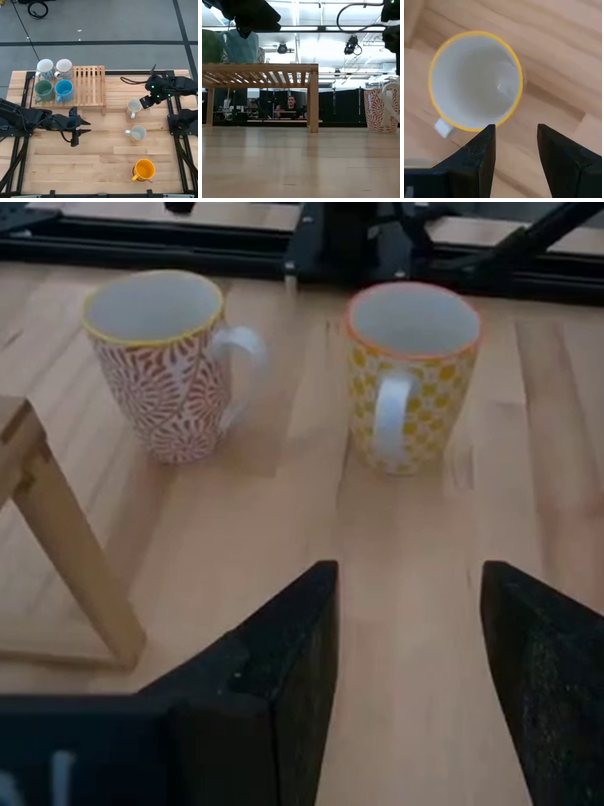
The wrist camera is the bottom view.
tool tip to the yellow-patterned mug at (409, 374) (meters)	0.236
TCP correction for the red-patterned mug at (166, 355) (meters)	left by 0.127, up by 0.019
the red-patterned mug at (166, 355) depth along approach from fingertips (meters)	0.240
